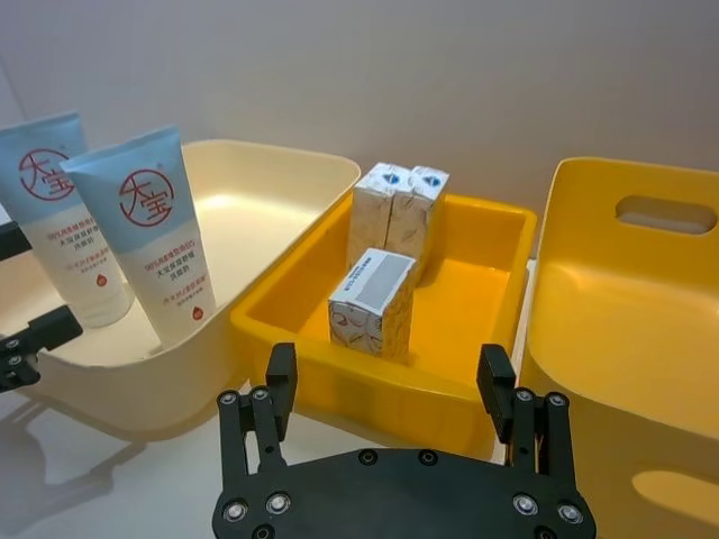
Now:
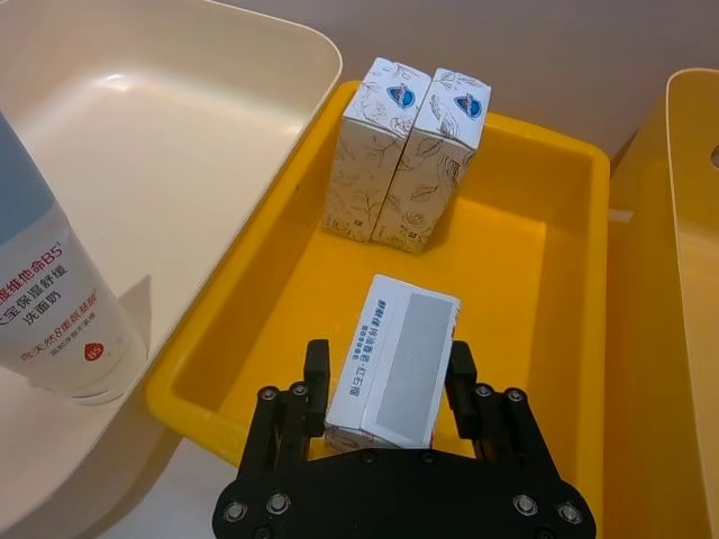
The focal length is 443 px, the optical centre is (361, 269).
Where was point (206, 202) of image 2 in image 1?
[269, 263]
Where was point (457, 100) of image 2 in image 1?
[425, 178]
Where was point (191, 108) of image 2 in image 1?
[263, 214]
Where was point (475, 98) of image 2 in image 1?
[437, 177]
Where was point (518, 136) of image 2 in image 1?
[475, 207]
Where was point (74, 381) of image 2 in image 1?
[183, 333]
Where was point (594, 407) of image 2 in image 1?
[507, 329]
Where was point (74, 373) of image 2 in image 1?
[184, 325]
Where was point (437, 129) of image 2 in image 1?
[410, 191]
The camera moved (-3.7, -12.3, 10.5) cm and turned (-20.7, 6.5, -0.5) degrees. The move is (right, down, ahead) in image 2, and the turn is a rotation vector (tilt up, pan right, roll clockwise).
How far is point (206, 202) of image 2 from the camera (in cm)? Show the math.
Match in image 1: (269, 263)
Lens distortion: small
Without the rotation = (269, 263) rotated by (20.7, -6.5, 0.5) degrees = (206, 90)
Shift in y = 90 - 202 = -112 px
Pixels from centre = 90 - 269 = -179 px
Depth = (focal length × move down - pixels from centre × move ahead) / shift = (443 × (-12.3) - (-179) × 10.5) / (-112) = (-5448.9 - (-1879.5)) / (-112) = -3569.4 / (-112) = 31.9 cm
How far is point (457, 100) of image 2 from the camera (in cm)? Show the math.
Match in image 1: (425, 178)
Lens distortion: small
Without the rotation = (425, 178) rotated by (20.7, -6.5, 0.5) degrees = (381, -9)
Shift in y = -9 - 100 = -109 px
Pixels from centre = -9 - 269 = -278 px
Depth = (focal length × move down - pixels from centre × move ahead) / shift = (443 × (-12.3) - (-278) × 10.5) / (-109) = (-5448.9 - (-2919)) / (-109) = -2529.9 / (-109) = 23.2 cm
